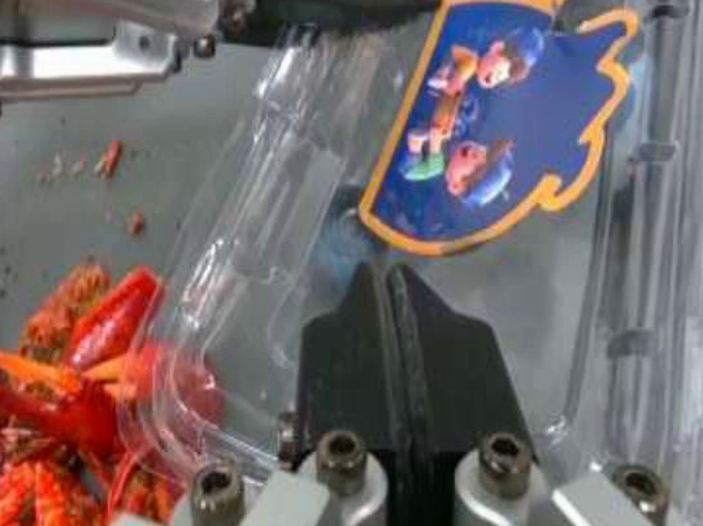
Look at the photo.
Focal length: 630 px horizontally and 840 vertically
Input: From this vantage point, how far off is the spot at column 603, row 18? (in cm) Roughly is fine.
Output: 17cm
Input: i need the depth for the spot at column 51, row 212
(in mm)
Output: 220mm
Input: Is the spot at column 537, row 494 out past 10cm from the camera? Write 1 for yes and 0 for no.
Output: 0
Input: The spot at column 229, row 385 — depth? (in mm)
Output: 155mm
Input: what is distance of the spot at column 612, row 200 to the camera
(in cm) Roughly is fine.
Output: 15cm
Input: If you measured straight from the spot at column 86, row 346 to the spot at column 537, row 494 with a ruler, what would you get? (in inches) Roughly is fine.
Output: 4in
